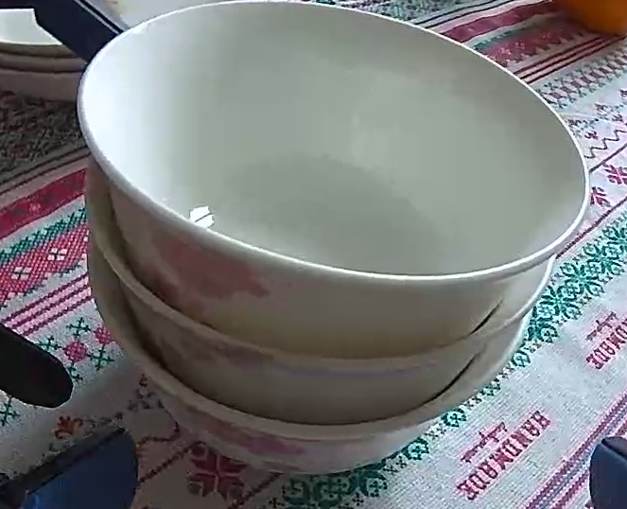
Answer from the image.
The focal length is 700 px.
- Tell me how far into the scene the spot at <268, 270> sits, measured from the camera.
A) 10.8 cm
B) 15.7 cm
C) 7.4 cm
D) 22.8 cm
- A
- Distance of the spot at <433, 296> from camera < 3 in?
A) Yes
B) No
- B
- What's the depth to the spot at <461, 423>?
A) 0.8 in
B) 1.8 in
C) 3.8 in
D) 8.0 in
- D
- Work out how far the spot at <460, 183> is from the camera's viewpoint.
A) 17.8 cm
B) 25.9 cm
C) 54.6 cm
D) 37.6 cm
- A
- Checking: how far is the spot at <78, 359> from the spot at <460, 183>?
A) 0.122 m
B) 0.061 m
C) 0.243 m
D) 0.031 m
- A
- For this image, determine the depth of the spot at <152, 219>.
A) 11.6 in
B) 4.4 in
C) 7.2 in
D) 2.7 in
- B
